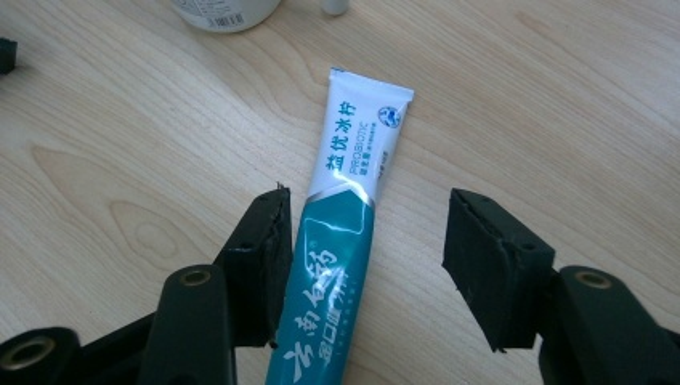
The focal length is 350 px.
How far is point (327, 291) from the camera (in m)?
0.150
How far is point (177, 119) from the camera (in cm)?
19.1
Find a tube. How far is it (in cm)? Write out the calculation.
Location: (366, 105)
Endpoints: (300, 226), (370, 240)
Size in pixels = sqrt((370 - 300)**2 + (240 - 226)**2) = 71 px
Physical size ~ 3.3 cm
Distance = focal length * physical size / size in pixels = 350 * 3.3 / 71 = 16.3 cm
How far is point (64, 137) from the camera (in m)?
0.188
